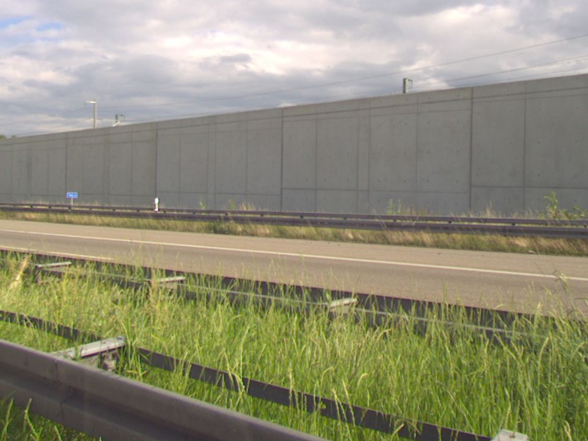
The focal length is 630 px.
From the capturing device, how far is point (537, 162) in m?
23.8

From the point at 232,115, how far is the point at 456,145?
42.6 ft

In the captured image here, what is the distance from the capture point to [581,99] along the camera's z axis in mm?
22670

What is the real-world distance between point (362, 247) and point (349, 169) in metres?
9.53

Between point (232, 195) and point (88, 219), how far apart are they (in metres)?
7.47

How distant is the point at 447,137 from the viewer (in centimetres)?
2596

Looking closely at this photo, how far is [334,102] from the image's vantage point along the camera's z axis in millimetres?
29553

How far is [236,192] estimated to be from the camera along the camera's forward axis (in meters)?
33.7

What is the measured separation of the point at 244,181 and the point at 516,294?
2428 cm

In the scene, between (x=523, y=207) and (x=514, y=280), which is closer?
(x=514, y=280)

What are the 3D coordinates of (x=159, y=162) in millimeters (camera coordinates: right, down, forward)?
(-8069, -3362, 37726)

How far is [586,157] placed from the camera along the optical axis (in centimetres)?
2266

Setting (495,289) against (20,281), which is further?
(495,289)

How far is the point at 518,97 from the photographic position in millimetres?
24092

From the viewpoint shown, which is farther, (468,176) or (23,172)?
(23,172)

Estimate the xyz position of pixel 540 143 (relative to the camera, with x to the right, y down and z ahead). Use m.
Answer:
(9.26, -2.82, 23.64)

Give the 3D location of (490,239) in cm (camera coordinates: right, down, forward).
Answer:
(578, 53, 1869)

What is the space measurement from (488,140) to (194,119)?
56.7 ft

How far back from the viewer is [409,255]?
16.7m

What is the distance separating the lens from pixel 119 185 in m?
40.2

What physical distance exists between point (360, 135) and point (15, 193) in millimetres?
31989

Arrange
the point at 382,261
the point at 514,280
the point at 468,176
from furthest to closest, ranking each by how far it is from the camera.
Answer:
the point at 468,176, the point at 382,261, the point at 514,280

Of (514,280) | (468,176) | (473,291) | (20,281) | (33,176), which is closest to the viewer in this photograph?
(20,281)
